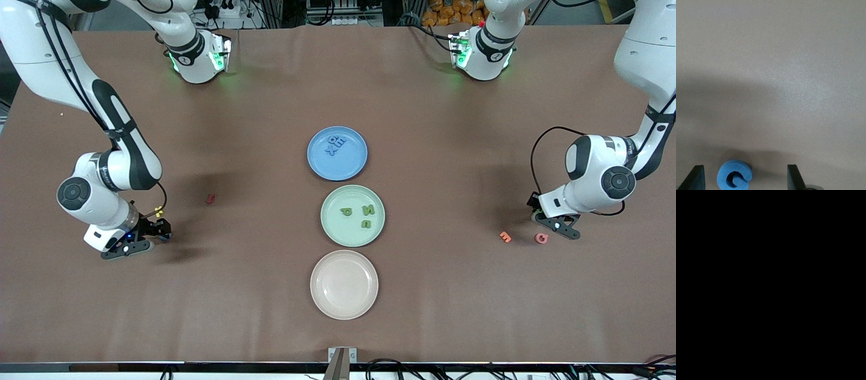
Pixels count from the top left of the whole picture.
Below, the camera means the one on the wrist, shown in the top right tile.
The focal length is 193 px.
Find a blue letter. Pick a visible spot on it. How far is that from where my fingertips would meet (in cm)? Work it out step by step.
Where the fingertips would meet: at (745, 171), depth ≈ 16.4 cm
Blue letter: at (733, 178), depth ≈ 17.7 cm
Forward = object depth - fingertip depth = 17.7 - 16.4 = 1.3 cm
Right of the fingertips ≈ -1.2 cm
Down from the fingertips ≈ 1.1 cm
Total distance = sqrt(forward^2 + right^2 + down^2) = sqrt(1.3^2 + (-1.2)^2 + 1.1^2) = 2.1 cm
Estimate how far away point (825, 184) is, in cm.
18.7
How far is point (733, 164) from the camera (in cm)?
17.6
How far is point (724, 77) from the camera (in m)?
0.178
